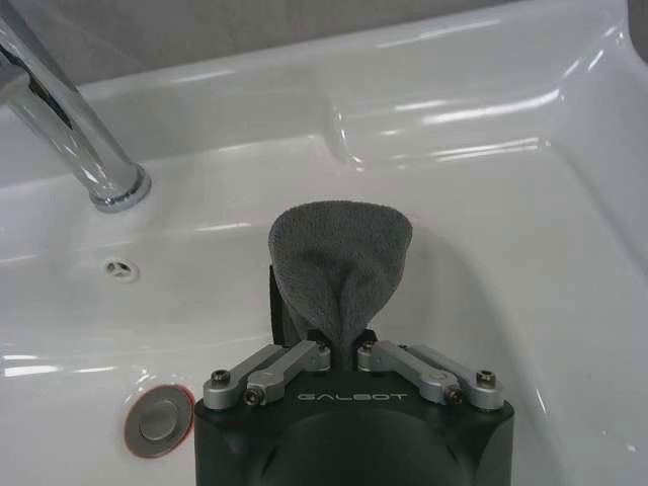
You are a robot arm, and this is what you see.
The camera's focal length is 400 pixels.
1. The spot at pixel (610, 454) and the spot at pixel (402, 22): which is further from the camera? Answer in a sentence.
As for the spot at pixel (610, 454) and the spot at pixel (402, 22), the farther away is the spot at pixel (402, 22).
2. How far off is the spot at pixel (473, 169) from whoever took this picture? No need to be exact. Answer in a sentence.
The distance between the lens and the spot at pixel (473, 169) is 11 inches.
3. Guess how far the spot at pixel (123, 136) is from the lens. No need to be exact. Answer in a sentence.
From where the picture was taken, the spot at pixel (123, 136) is about 13 inches away.
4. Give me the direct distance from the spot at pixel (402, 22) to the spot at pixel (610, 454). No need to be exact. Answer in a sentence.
The distance of the spot at pixel (402, 22) from the spot at pixel (610, 454) is about 12 inches.
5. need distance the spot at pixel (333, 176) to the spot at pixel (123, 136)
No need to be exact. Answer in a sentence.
The Euclidean distance from the spot at pixel (333, 176) to the spot at pixel (123, 136) measures 7 inches.
